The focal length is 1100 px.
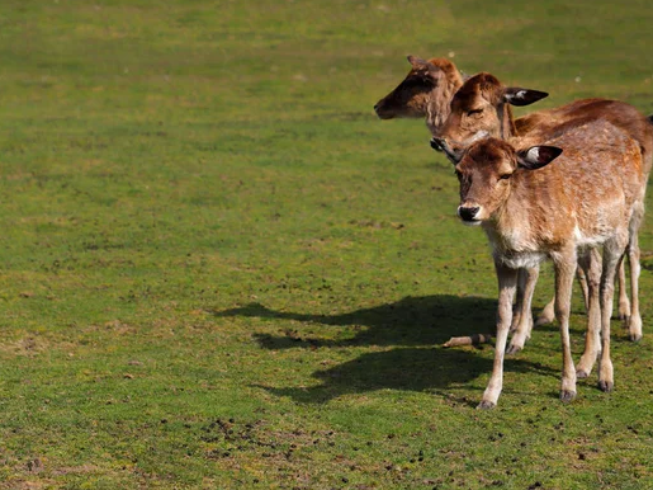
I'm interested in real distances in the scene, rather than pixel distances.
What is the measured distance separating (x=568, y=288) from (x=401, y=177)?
10.5 metres

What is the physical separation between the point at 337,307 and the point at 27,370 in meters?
3.76

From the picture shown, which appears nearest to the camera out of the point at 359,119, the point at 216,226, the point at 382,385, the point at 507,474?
the point at 507,474

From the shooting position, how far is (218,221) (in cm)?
1644

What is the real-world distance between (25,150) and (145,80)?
8919 mm

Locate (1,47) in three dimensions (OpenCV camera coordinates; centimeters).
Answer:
(-962, -584, 3258)

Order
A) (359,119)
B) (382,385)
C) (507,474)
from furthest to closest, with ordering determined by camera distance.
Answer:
(359,119), (382,385), (507,474)

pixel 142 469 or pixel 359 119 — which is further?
pixel 359 119

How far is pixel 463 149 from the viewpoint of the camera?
9123mm

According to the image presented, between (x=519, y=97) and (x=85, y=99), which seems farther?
(x=85, y=99)

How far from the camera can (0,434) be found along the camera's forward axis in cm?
810

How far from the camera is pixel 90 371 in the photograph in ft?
32.5

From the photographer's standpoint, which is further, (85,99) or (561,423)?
(85,99)

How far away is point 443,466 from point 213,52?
27.1 m

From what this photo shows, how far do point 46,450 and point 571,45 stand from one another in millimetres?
28843

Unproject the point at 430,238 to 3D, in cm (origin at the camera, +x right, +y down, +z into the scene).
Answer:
(148, -10, 1566)

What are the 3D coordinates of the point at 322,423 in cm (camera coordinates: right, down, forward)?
(-3, 137, 850)

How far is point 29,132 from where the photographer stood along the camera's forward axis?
75.6 feet

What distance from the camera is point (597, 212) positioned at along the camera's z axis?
31.7 feet

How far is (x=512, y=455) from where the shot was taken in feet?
25.6

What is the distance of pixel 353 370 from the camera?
10.0 m

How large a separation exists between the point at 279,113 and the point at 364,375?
681 inches

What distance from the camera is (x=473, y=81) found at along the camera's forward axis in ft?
36.3
